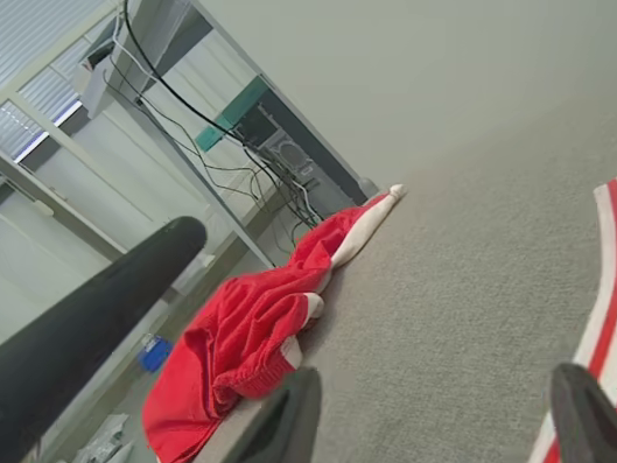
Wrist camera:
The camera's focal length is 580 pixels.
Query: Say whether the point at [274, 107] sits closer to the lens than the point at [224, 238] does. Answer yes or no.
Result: Yes.
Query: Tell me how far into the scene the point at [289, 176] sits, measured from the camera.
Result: ~193 cm.
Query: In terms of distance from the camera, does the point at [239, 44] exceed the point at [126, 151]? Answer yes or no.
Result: No.
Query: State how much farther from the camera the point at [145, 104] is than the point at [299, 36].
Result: ~86 cm.
